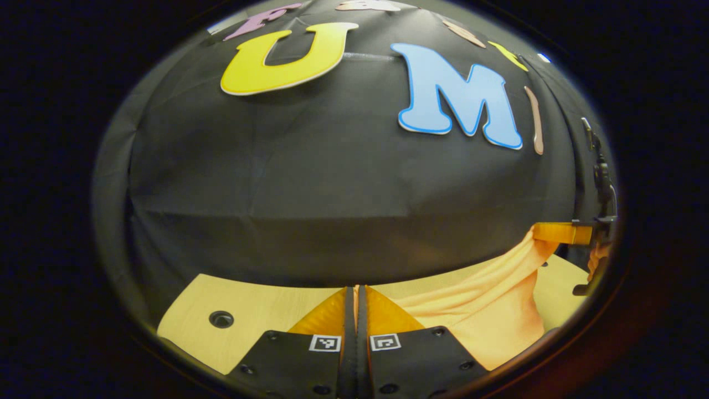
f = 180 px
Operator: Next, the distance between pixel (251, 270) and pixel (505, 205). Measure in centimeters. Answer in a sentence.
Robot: From pixel (251, 270) to pixel (505, 205) it is 73 cm.
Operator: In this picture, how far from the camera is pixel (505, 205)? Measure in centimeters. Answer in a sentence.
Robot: In camera coordinates, pixel (505, 205) has a depth of 38 cm.
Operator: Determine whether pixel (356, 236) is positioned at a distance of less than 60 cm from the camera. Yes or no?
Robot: yes
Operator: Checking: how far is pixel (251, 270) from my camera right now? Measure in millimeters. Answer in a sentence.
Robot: The estimated depth of pixel (251, 270) from the camera is 362 mm.
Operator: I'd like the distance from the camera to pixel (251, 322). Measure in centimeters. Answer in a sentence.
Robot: The distance from the camera to pixel (251, 322) is 23 cm.
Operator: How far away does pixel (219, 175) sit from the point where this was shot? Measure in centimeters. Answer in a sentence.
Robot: The range from the camera to pixel (219, 175) is 30 cm.
